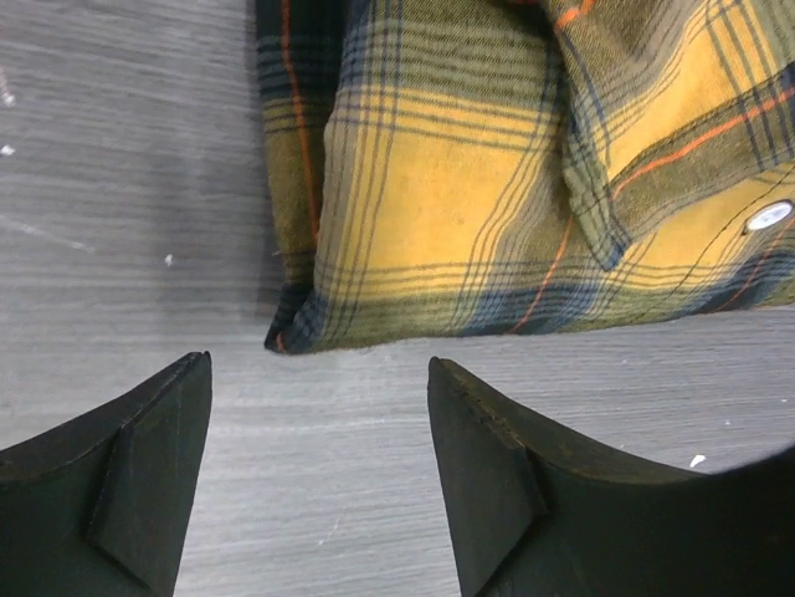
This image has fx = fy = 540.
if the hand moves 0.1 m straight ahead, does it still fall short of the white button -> nope
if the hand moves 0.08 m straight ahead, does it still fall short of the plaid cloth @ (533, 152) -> nope
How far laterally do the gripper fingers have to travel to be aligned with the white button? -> The sideways correction needed to align the end effector with the white button is 0.148 m right.
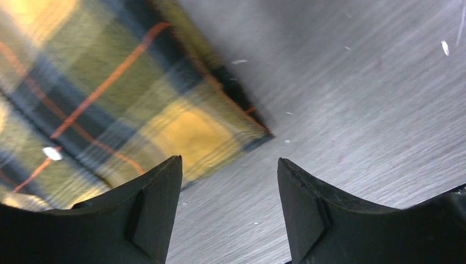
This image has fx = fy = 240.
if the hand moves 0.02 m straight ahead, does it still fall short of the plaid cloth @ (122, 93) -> yep
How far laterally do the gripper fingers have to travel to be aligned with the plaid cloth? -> The sideways correction needed to align the end effector with the plaid cloth is 0.070 m left.
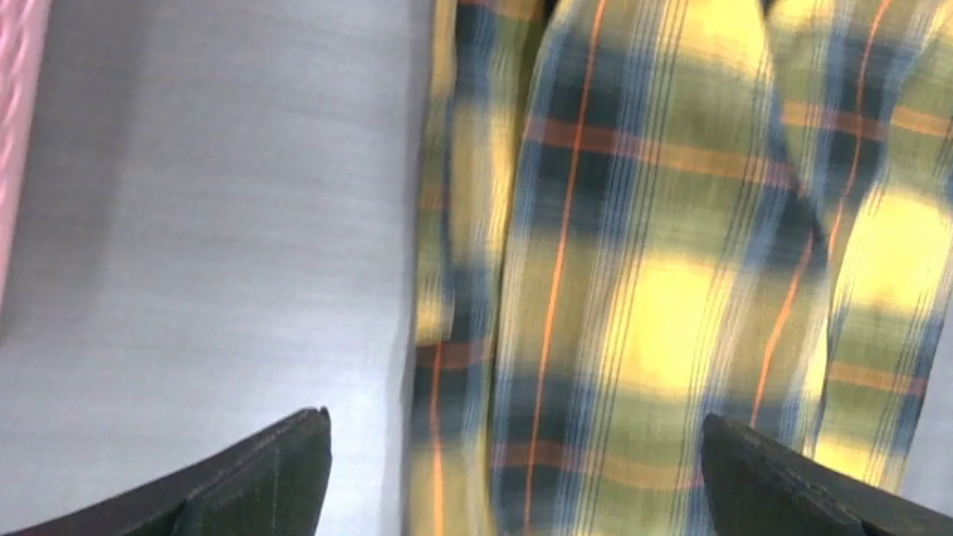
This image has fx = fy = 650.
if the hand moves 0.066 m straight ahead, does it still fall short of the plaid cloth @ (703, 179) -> yep
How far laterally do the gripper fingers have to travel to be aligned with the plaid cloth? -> The sideways correction needed to align the end effector with the plaid cloth is 0.074 m right.
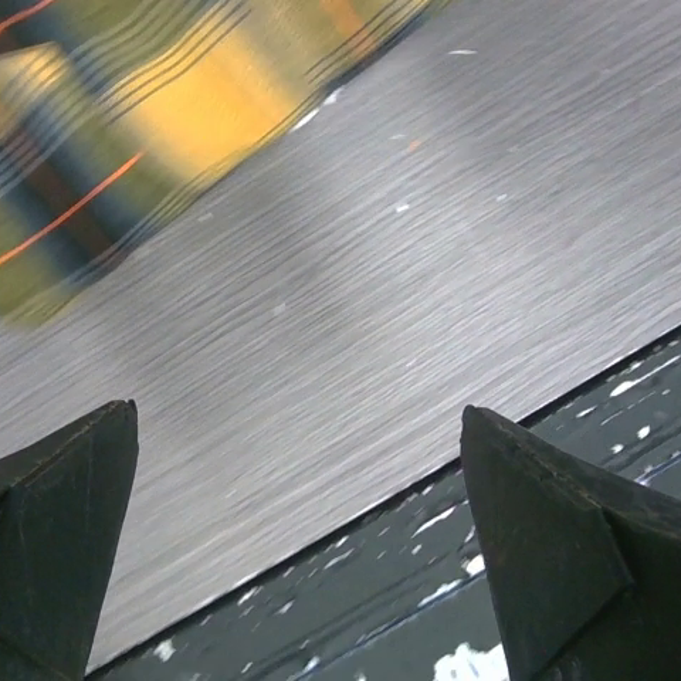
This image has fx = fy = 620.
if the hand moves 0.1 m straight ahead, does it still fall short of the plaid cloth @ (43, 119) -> yep
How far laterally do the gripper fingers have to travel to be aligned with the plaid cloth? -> The sideways correction needed to align the end effector with the plaid cloth is 0.118 m left.
